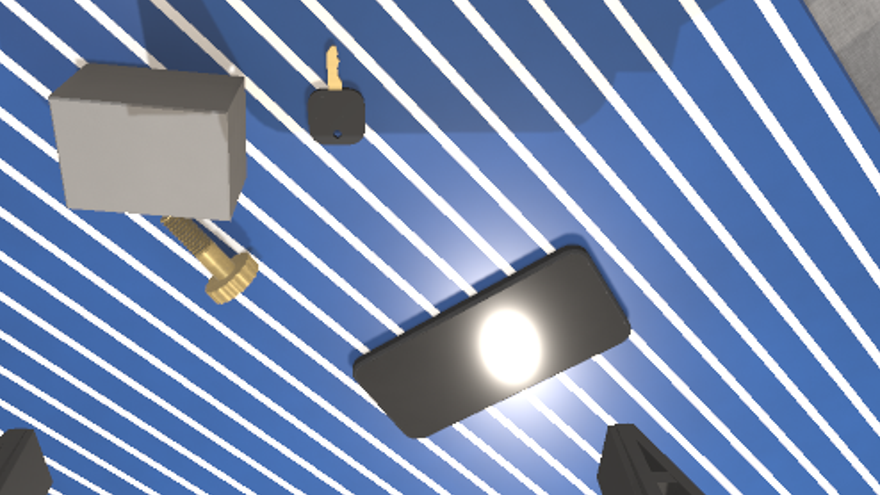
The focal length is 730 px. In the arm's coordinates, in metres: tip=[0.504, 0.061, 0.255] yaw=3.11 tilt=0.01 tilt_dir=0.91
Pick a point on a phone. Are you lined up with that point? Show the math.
Phone: pixel (494, 344)
Where the gripper would land: (357, 66)
Offset right in the picture ~ 0.072 m
Offset up in the picture ~ -0.147 m
Picture right, in the arm's axes = (cos(yaw), sin(yaw)) = (cos(3.11), sin(3.11)) = (-1.000, 0.032)
Picture up, in the arm's axes = (-sin(yaw), cos(yaw)) = (-0.032, -1.000)
Move = offset right * picture right + offset up * picture up = 0.072 * (-1.000, 0.032) + (-0.147) * (-0.032, -1.000) = (-0.067, 0.149) m
Target = tip + move = (0.504, 0.061) + (-0.067, 0.149) = (0.437, 0.210) m
Length of the move = sqrt((-0.067)**2 + 0.149**2) = 0.163 m
Lined up (within 0.02 m)? 0.163 >= 0.02, so no
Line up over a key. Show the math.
Key: pixel (335, 109)
Where the gripper would land: (357, 66)
Offset right in the picture ~ -0.010 m
Offset up in the picture ~ -0.017 m
Picture right, in the arm's axes = (cos(yaw), sin(yaw)) = (cos(3.11), sin(3.11)) = (-1.000, 0.032)
Picture up, in the arm's axes = (-sin(yaw), cos(yaw)) = (-0.032, -1.000)
Move = offset right * picture right + offset up * picture up = -0.010 * (-1.000, 0.032) + (-0.017) * (-0.032, -1.000) = (0.011, 0.017) m
Target = tip + move = (0.504, 0.061) + (0.011, 0.017) = (0.515, 0.078) m
Length of the move = sqrt(0.011**2 + 0.017**2) = 0.02025 m
Already lined up (within 0.02 m)? 0.02025 >= 0.02, so no
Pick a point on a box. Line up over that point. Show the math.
Box: pixel (150, 141)
Where the gripper would land: (357, 66)
Offset right in the picture ~ -0.082 m
Offset up in the picture ~ -0.016 m
Picture right, in the arm's axes = (cos(yaw), sin(yaw)) = (cos(3.11), sin(3.11)) = (-1.000, 0.032)
Picture up, in the arm's axes = (-sin(yaw), cos(yaw)) = (-0.032, -1.000)
Move = offset right * picture right + offset up * picture up = -0.082 * (-1.000, 0.032) + (-0.016) * (-0.032, -1.000) = (0.083, 0.013) m
Target = tip + move = (0.504, 0.061) + (0.083, 0.013) = (0.587, 0.074) m
Length of the move = sqrt(0.083**2 + 0.013**2) = 0.084 m
Already lined up (within 0.02 m)? 0.084 >= 0.02, so no
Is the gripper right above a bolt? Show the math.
Bolt: pixel (221, 267)
Where the gripper would land: (357, 66)
Offset right in the picture ~ -0.068 m
Offset up in the picture ~ -0.091 m
Picture right, in the arm's axes = (cos(yaw), sin(yaw)) = (cos(3.11), sin(3.11)) = (-1.000, 0.032)
Picture up, in the arm's axes = (-sin(yaw), cos(yaw)) = (-0.032, -1.000)
Move = offset right * picture right + offset up * picture up = -0.068 * (-1.000, 0.032) + (-0.091) * (-0.032, -1.000) = (0.071, 0.089) m
Target = tip + move = (0.504, 0.061) + (0.071, 0.089) = (0.575, 0.150) m
Length of the move = sqrt(0.071**2 + 0.089**2) = 0.114 m
Lined up (within 0.02 m)? 0.114 >= 0.02, so no
